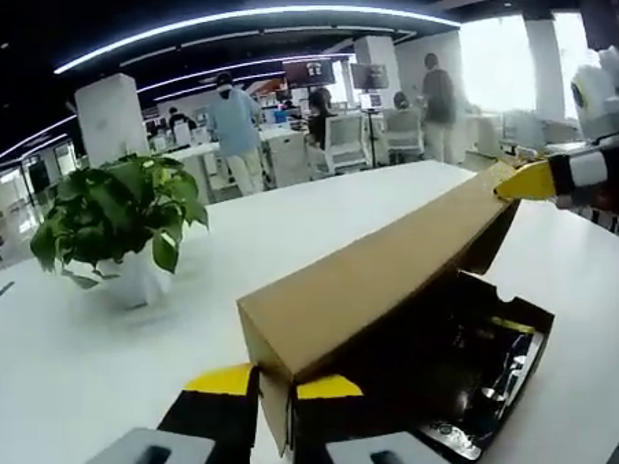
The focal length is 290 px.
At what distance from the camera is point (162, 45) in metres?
3.627

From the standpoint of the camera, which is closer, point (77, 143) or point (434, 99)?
point (434, 99)

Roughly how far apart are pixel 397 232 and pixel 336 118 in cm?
264.6

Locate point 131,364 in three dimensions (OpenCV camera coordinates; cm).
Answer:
(-27.5, 21.3, 35.9)

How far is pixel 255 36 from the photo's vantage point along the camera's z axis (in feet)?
14.030

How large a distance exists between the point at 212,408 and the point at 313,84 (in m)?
3.372

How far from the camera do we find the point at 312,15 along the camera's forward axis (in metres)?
3.804

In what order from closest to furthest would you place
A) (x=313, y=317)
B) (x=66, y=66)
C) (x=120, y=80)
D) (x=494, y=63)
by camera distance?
(x=313, y=317), (x=66, y=66), (x=494, y=63), (x=120, y=80)

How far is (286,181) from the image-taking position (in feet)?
10.333

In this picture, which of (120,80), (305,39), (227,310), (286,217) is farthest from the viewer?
(305,39)

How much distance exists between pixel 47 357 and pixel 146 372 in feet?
0.855

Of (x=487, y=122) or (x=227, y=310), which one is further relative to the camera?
(x=487, y=122)

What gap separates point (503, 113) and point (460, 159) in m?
1.068

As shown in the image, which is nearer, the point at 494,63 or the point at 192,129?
the point at 494,63

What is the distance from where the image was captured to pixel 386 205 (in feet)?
2.671

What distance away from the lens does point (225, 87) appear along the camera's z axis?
7.707 ft

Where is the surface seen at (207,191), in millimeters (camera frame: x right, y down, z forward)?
(-1175, -474, 3202)

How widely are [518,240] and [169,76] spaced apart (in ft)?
20.383

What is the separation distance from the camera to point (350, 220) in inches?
29.69

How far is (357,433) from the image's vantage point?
0.207 ft

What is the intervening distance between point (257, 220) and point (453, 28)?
5308 mm

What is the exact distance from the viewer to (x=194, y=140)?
16.110 ft

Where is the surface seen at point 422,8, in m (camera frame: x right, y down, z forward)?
(1.981, -3.588, 3.422)
